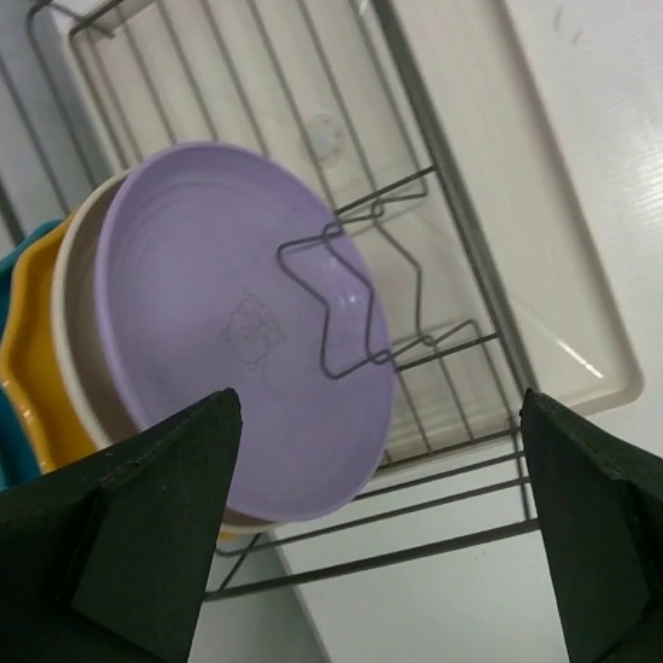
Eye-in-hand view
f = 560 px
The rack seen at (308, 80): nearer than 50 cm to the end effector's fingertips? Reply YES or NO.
YES
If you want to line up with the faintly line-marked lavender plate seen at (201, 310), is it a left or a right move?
left
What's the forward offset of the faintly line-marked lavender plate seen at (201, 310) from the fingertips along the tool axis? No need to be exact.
0.10 m
